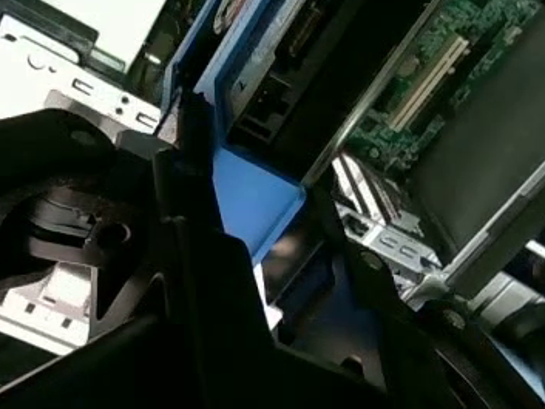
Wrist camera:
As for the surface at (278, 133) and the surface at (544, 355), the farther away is the surface at (544, 355).
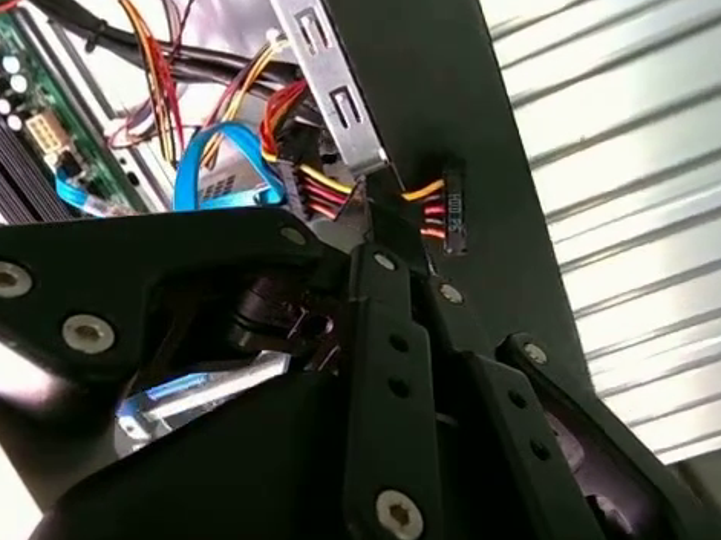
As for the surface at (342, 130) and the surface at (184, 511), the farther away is the surface at (342, 130).
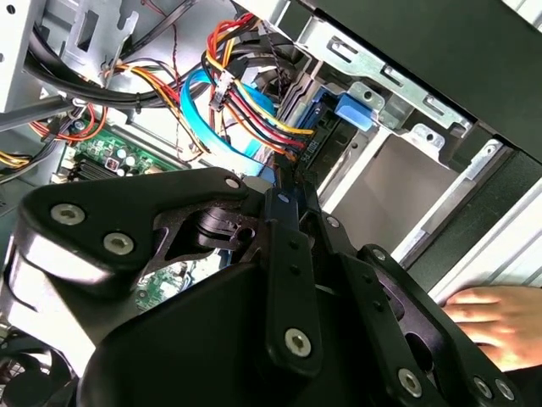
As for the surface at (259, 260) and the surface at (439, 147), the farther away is the surface at (439, 147).
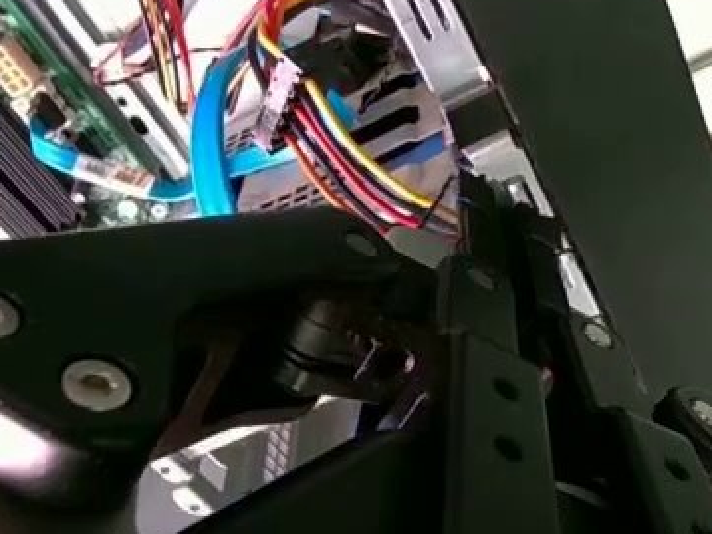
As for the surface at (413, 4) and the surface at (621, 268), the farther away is the surface at (621, 268).
